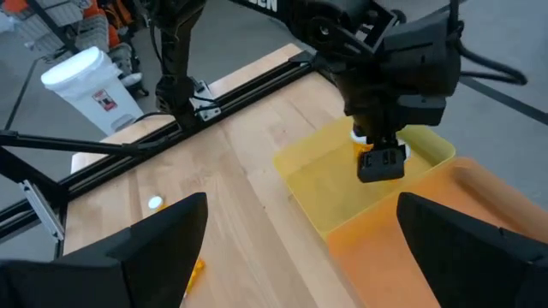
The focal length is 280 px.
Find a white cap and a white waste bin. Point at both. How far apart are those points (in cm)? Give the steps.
White cap: pixel (157, 201), depth ≈ 52.3 cm
White waste bin: pixel (82, 80), depth ≈ 192.2 cm
Difference across the image ≈ 128.4 cm
Depth difference = 192.2 − 52.3 = 139.9 cm
Straight-line distance = √(difference across the image² + depth difference²) = √(128.4² + 139.9²) = 189.9 cm
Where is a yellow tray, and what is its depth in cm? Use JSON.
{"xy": [314, 162], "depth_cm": 55.8}
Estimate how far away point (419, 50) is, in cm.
26.0
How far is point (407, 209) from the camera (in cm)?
10.0
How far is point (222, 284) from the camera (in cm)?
45.2
